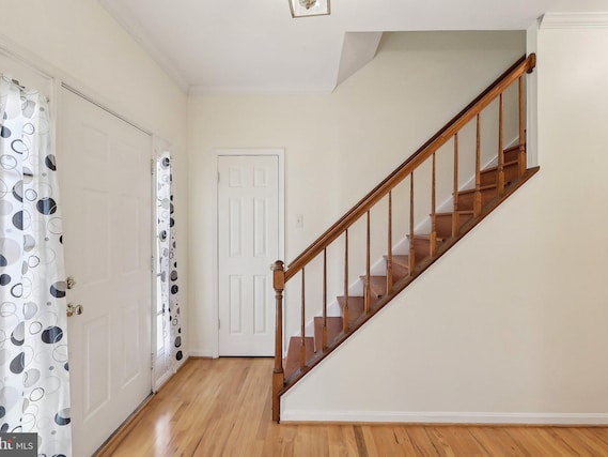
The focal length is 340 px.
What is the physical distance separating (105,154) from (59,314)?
3.15 ft

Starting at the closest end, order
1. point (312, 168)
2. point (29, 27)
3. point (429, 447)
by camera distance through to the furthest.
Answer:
1. point (29, 27)
2. point (429, 447)
3. point (312, 168)

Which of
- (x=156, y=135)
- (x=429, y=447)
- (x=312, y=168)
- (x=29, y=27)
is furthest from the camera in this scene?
(x=312, y=168)

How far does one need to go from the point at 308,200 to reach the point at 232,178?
2.53ft

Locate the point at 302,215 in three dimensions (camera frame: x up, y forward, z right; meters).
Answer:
(0.12, 3.23, -0.01)

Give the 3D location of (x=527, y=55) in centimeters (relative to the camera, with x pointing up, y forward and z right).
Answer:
(116, 225, 150)

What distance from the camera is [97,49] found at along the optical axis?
6.12ft

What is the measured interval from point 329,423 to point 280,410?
1.07 ft

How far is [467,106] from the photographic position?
3021 millimetres

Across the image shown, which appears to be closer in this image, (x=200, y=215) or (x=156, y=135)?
(x=156, y=135)

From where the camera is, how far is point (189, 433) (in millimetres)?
2062

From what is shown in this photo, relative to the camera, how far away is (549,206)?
7.02 ft

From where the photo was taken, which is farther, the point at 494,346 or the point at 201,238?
the point at 201,238

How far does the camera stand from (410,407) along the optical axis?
7.12 feet

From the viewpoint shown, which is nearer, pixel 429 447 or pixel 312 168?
pixel 429 447

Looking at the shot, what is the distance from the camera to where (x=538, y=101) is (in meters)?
2.17

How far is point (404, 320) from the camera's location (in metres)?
2.16

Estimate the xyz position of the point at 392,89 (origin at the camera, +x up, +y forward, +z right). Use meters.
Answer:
(1.28, 3.09, 0.82)

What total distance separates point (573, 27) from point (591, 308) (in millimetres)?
1802

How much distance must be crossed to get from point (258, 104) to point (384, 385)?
2628 mm

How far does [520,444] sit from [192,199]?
10.3 ft

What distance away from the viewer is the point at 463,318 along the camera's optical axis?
216 centimetres

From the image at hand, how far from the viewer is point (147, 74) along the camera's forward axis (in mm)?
2458
